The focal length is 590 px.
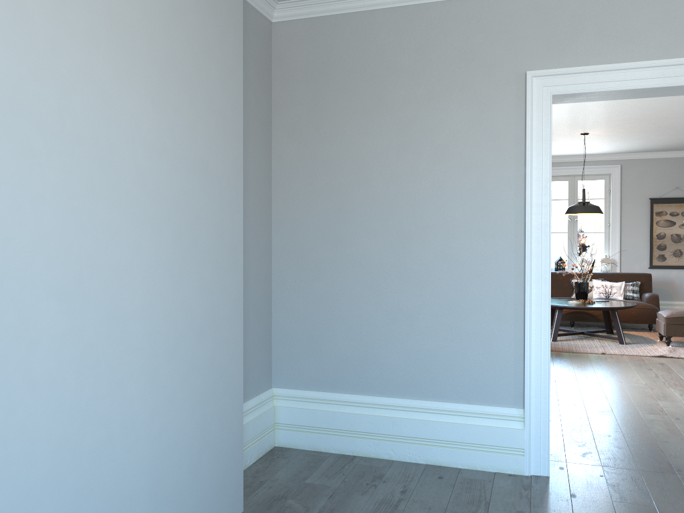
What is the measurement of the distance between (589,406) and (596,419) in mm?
363

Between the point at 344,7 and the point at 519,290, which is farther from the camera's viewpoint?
the point at 344,7

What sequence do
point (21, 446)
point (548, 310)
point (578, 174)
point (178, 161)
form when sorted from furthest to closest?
point (578, 174) → point (548, 310) → point (178, 161) → point (21, 446)

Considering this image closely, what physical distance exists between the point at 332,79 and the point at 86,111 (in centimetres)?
202

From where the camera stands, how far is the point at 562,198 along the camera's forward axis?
10000 millimetres

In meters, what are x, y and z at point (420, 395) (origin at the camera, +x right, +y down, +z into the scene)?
(0.46, 0.83, 3.45)

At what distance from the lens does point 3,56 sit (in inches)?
60.2

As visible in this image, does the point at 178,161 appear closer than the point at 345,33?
Yes

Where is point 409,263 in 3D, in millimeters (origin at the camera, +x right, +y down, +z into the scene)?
(392, 63, 3463)

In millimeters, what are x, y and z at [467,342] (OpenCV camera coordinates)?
(715, 509, 3362)

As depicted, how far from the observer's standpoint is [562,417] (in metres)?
4.33

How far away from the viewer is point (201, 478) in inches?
96.3

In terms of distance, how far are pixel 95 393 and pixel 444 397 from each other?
2.10 m

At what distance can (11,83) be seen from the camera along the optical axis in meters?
1.55

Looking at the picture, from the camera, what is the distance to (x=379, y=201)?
138 inches

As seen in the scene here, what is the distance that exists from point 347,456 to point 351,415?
0.24 m

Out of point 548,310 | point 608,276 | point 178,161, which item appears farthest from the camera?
point 608,276

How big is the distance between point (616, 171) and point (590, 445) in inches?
280

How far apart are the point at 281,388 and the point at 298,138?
1.56 m

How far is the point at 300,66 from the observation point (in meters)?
3.66

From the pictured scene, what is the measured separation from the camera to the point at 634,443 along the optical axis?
3.76 meters

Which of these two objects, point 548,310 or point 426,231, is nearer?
point 548,310

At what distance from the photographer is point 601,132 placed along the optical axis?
7817 mm
